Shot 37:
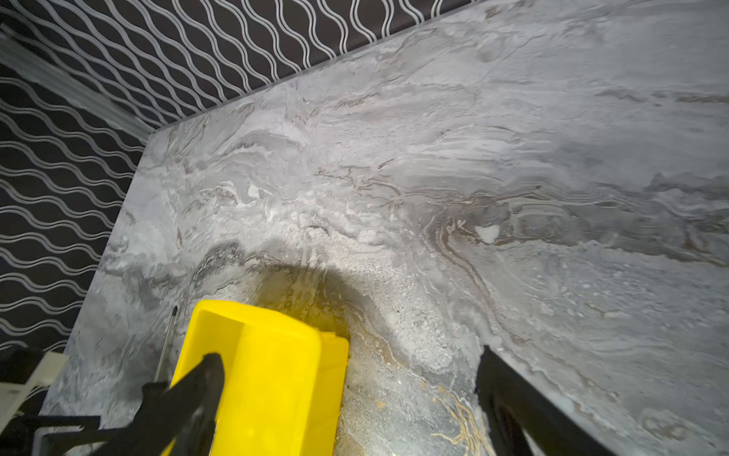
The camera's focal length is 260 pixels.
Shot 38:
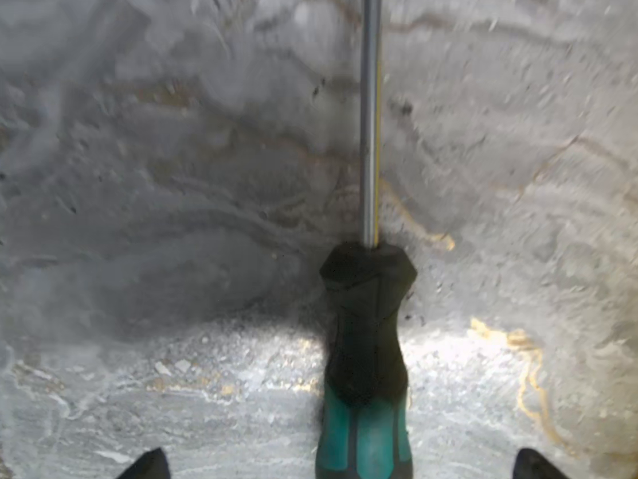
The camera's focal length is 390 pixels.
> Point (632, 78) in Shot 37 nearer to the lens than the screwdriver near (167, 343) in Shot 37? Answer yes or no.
yes
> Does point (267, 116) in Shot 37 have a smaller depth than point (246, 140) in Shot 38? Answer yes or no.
no
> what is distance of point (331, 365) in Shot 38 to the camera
0.119 m
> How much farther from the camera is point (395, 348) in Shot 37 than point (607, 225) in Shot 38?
0.128 m
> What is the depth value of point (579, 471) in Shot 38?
0.146 m
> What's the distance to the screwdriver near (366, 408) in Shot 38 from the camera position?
0.109 m
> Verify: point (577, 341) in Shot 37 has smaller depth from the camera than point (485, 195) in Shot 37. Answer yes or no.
yes
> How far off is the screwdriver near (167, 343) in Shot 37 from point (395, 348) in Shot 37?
0.380 m
